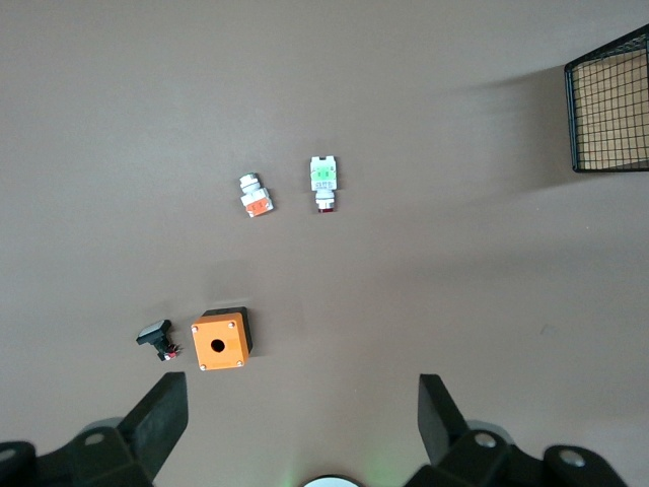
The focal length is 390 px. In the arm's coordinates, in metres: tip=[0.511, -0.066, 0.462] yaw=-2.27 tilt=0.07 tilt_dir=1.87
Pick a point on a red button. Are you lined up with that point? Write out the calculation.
Red button: pixel (325, 181)
Going straight down, the gripper lands at: (333, 243)
Gap right in the picture ≈ -0.009 m
Gap up in the picture ≈ 0.097 m
Picture right, in the arm's axes = (cos(yaw), sin(yaw)) = (cos(-2.27), sin(-2.27)) = (-0.644, -0.765)
Picture up, in the arm's axes = (-sin(yaw), cos(yaw)) = (0.765, -0.644)
Move = gap right × picture right + gap up × picture up = -0.009 × (-0.644, -0.765) + 0.097 × (0.765, -0.644) = (0.080, -0.056) m
Target = tip + move = (0.511, -0.066) + (0.080, -0.056) = (0.591, -0.122) m
Distance to move = √(0.080² + (-0.056)²) = 0.098 m
Lined up (within 0.02 m)? 0.098 ≥ 0.02, so no
